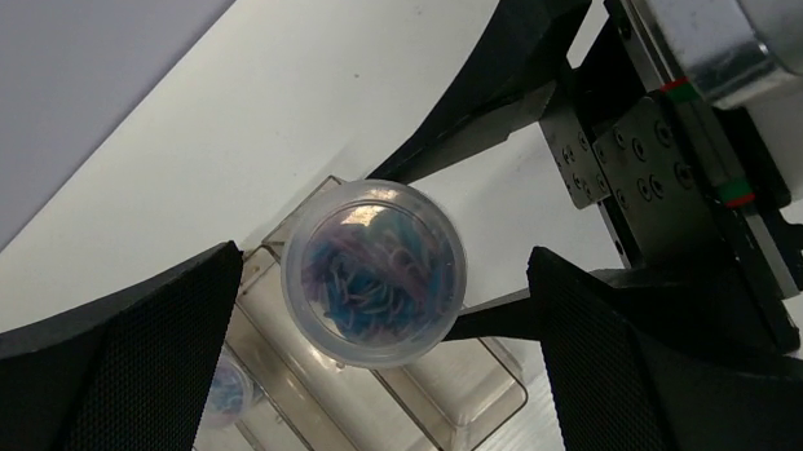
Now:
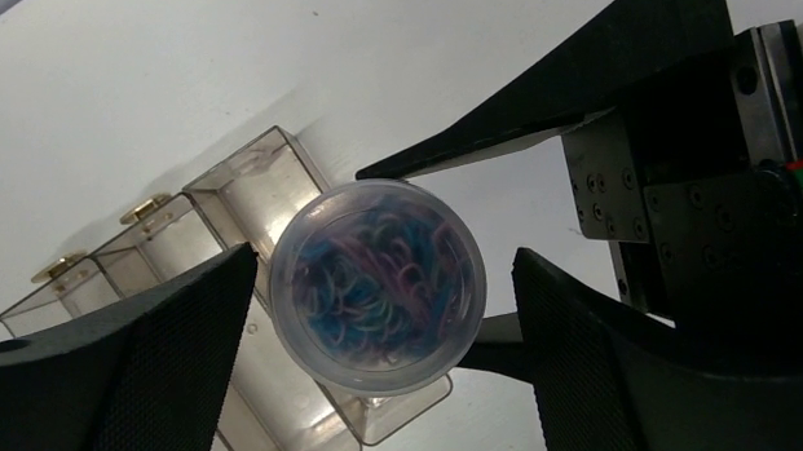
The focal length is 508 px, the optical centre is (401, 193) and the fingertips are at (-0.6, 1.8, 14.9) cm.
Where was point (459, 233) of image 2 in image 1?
[437, 217]
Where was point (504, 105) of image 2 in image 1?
[453, 99]
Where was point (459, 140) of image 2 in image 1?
[427, 137]
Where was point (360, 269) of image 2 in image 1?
[358, 260]
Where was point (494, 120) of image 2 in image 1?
[449, 114]
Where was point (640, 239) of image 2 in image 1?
[605, 193]
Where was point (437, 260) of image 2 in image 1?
[423, 242]
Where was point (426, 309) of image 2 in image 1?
[422, 287]
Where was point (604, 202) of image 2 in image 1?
[577, 169]
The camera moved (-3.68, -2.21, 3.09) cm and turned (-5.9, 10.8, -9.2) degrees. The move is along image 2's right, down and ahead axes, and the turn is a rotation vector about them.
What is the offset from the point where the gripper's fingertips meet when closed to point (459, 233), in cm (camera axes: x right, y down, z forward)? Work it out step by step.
Same point in image 1: (437, 217)
Lens distortion: small
Corrected for the turn = (437, 217) rotated by (5.9, -10.8, 9.2) degrees = (341, 162)
Shift in x = 341 − 459 = -118 px
Pixels from centre = 341 − 401 = -60 px
Depth = (focal length × move right − pixels from centre × move ahead) ÷ shift = (508 × (-3.68) − (-60) × 3.09) ÷ (-118) = (-1869.44 − (-185.4)) ÷ (-118) = -1684.04 ÷ (-118) = 14.3 cm
Right of the camera = (x − centre x) × depth ÷ focal length = (459 − 401) × 14.3 ÷ 508 = 1.6 cm
Down from the camera = (y − centre y) × depth ÷ focal length = (233 − 193) × 14.3 ÷ 508 = 1.1 cm
Offset = (right, down, depth) − fingertips = (1.6, 1.1, 14.3) − (-0.6, 1.8, 14.9) = (2.2, -0.7, -0.6) cm
Between the fingers? maybe
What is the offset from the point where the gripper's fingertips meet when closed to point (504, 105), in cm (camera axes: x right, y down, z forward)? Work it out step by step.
Same point in image 1: (453, 99)
Lens distortion: small
Corrected for the turn = (453, 99) rotated by (5.9, -10.8, 9.2) degrees = (376, 46)
Shift in x = 376 − 504 = -128 px
Pixels from centre = 376 − 401 = -25 px
Depth = (focal length × move right − pixels from centre × move ahead) ÷ shift = (508 × (-3.68) − (-25) × 3.09) ÷ (-128) = (-1869.44 − (-77.25)) ÷ (-128) = -1792.19 ÷ (-128) = 14.0 cm
Right of the camera = (x − centre x) × depth ÷ focal length = (504 − 401) × 14.0 ÷ 508 = 2.8 cm
Down from the camera = (y − centre y) × depth ÷ focal length = (105 − 193) × 14.0 ÷ 508 = -2.4 cm
Offset = (right, down, depth) − fingertips = (2.8, -2.4, 14.0) − (-0.6, 1.8, 14.9) = (3.4, -4.2, -0.9) cm
Between the fingers? no
